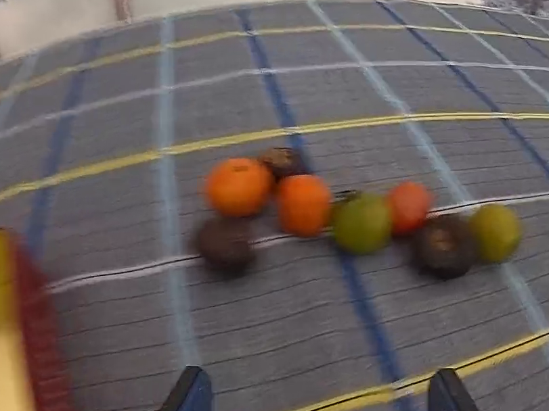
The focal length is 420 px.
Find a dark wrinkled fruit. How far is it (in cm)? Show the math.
Location: (442, 248)
Edge pixels: (411, 254), (474, 242)
Span in the image = √((474 - 411)² + (254 - 242)²) = 64 px
True span ≈ 3.9 cm
Distance from the camera = focal length · true span / span in the image = 420 · 3.9 / 64 = 25.6 cm
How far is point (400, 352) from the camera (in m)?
0.22
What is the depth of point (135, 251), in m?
0.25
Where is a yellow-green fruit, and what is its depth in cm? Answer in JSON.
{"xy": [494, 224], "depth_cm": 24.1}
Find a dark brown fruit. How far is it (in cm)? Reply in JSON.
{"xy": [283, 162], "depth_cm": 27.7}
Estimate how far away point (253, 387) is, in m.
0.21
